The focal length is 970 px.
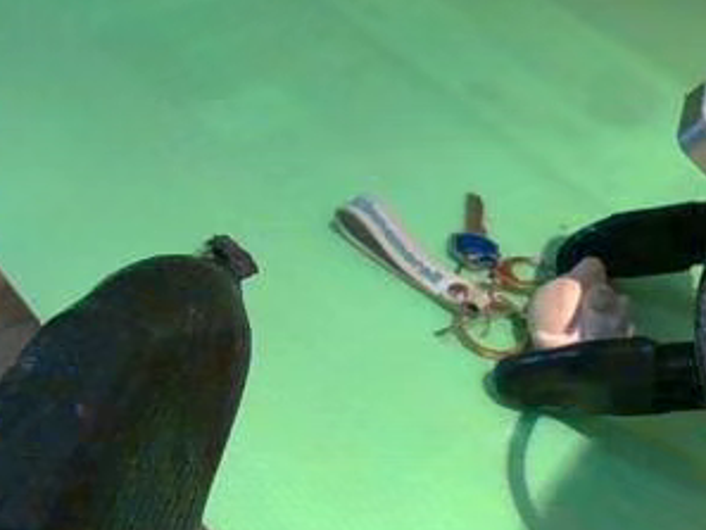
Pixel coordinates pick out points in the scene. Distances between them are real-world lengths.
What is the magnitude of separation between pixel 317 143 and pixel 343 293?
0.297 ft

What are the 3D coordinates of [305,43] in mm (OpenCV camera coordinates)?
(-23, -111, 492)

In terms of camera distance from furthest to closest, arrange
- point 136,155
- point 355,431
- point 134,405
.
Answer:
point 136,155 > point 355,431 > point 134,405

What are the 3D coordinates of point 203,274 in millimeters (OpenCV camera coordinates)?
(-14, 1, 95)

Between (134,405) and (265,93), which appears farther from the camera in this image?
(265,93)

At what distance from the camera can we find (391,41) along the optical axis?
504mm

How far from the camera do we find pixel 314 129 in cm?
44.2

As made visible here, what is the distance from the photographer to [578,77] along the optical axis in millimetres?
506

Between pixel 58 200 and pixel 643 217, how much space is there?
0.228 meters

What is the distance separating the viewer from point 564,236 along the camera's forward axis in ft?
1.341

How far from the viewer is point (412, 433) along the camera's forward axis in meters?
0.330

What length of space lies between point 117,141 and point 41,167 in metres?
0.033

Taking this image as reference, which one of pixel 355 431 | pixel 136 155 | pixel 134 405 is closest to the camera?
pixel 134 405

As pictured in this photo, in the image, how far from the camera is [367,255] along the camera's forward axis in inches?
15.18

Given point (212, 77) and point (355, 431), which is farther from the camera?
point (212, 77)

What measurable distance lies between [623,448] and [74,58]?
298 millimetres

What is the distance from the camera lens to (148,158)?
41.4 centimetres

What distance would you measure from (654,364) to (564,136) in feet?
0.574

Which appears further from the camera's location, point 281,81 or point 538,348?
point 281,81

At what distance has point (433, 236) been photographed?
15.69 inches

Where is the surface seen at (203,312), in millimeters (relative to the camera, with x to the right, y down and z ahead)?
(-13, 4, 91)

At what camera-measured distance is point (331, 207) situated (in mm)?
404
